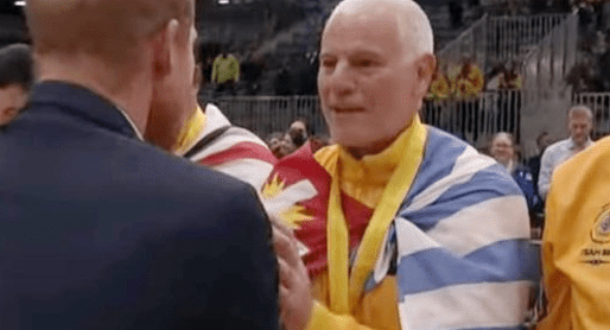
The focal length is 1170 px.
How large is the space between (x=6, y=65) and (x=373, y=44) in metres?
1.32

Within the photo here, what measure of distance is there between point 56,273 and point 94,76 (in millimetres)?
227

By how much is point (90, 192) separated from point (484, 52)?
1481 centimetres

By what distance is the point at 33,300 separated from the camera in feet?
4.07

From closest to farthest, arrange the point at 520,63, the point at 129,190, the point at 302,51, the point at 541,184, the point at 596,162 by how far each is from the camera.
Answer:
the point at 129,190 → the point at 596,162 → the point at 541,184 → the point at 520,63 → the point at 302,51

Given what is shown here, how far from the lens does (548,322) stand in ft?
6.56

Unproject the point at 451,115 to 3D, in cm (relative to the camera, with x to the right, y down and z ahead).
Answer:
(174, -58, 1400)

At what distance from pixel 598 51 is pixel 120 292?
13903mm

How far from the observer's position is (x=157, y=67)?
135cm

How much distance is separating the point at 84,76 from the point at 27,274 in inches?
9.1

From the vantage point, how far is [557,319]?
1992 millimetres

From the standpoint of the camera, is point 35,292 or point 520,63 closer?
point 35,292

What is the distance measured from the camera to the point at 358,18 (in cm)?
210

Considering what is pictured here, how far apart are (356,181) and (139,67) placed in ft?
2.84

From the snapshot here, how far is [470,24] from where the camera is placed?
17521 mm

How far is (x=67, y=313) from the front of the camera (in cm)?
123

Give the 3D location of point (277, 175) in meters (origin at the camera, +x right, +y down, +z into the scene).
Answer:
(-0.05, 0.02, 2.17)

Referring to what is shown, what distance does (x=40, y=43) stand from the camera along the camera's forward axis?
1324 mm

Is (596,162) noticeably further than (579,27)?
No

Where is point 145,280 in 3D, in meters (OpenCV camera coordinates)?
(-0.17, 0.12, 1.21)

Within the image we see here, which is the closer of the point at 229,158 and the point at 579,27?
the point at 229,158

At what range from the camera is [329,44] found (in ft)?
7.04

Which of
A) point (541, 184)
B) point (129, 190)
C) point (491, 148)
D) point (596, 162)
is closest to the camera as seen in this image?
point (129, 190)
